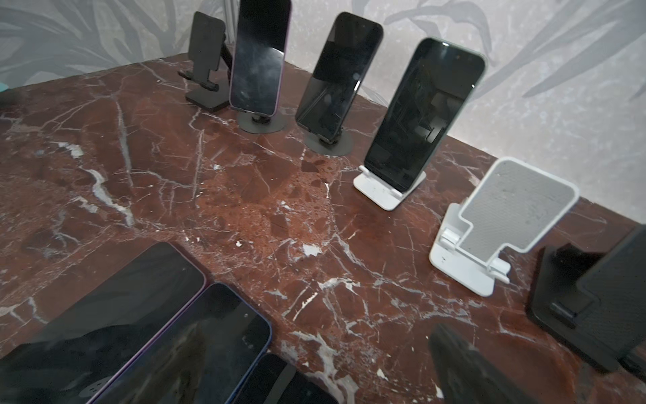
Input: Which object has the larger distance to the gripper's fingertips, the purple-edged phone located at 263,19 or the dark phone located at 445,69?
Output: The purple-edged phone.
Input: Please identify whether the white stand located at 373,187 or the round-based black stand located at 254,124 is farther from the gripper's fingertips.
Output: The round-based black stand.
